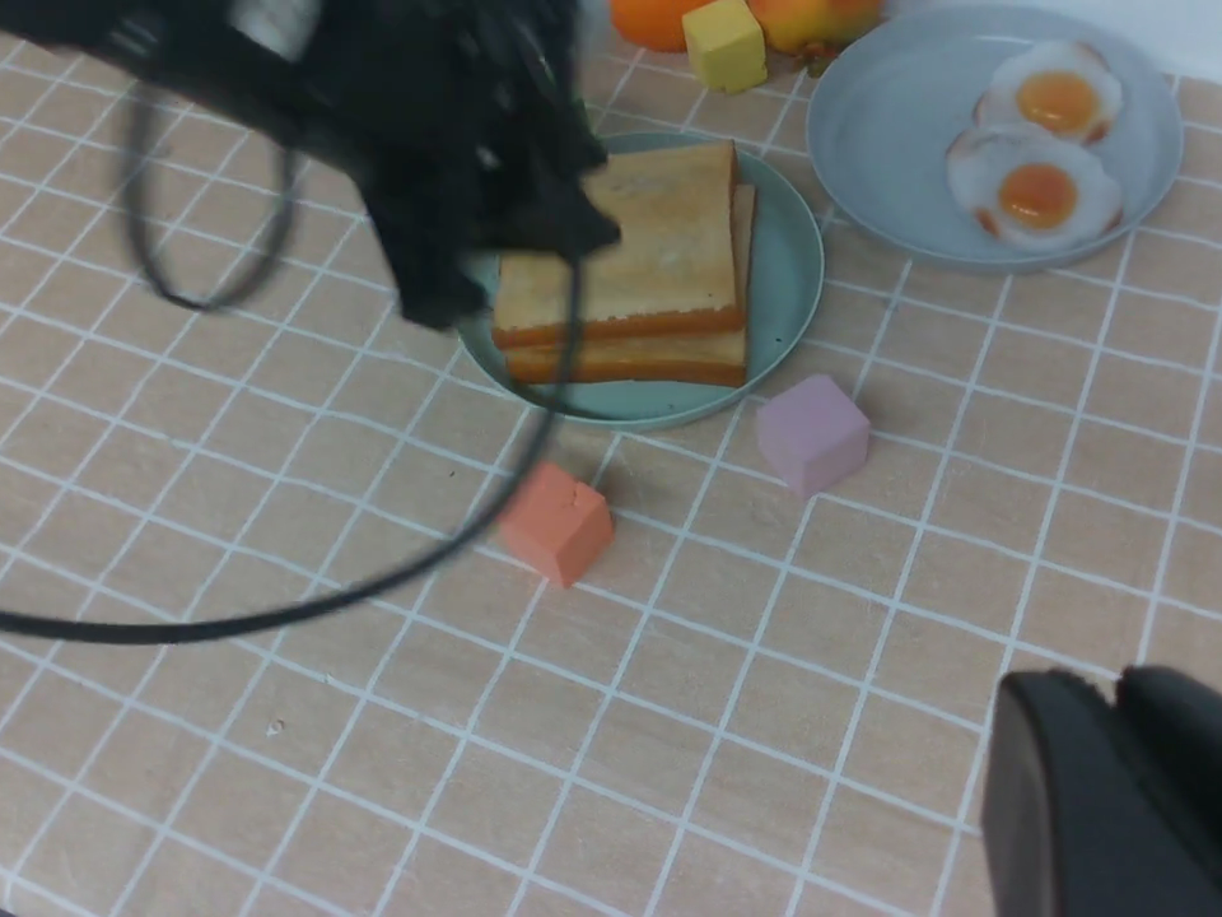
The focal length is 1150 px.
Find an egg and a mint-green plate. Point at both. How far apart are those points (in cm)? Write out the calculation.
Egg: pixel (1032, 186), depth ≈ 58.0 cm
Mint-green plate: pixel (625, 405), depth ≈ 55.3 cm
Gap across the image ≈ 23.2 cm
Depth gap = 58.0 − 55.3 = 2.7 cm
Straight-line distance = √(gap across the image² + depth gap²) = √(23.2² + 2.7²) = 23.4 cm
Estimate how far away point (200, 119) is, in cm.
69.8
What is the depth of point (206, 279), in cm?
62.8
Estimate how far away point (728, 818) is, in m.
0.450
